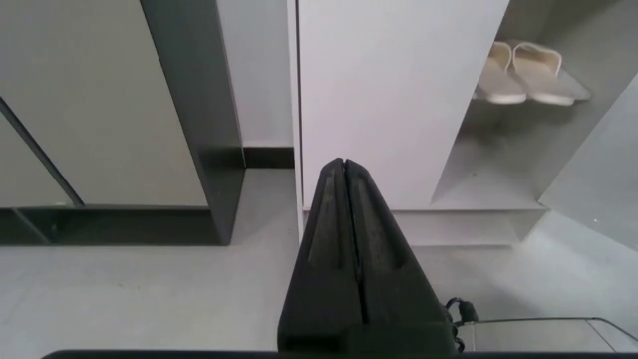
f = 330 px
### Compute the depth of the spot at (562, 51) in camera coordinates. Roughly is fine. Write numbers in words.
fifty-five centimetres

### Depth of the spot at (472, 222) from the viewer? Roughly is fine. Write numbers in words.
seventy-one centimetres

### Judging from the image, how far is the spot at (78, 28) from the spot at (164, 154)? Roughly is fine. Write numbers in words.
nineteen centimetres

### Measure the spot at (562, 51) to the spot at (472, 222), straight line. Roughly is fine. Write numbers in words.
thirty-six centimetres

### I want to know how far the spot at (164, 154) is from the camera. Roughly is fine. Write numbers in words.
fifty centimetres

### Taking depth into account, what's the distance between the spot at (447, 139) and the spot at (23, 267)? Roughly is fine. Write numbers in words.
eighty-three centimetres

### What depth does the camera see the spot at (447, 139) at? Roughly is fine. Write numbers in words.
fifty centimetres

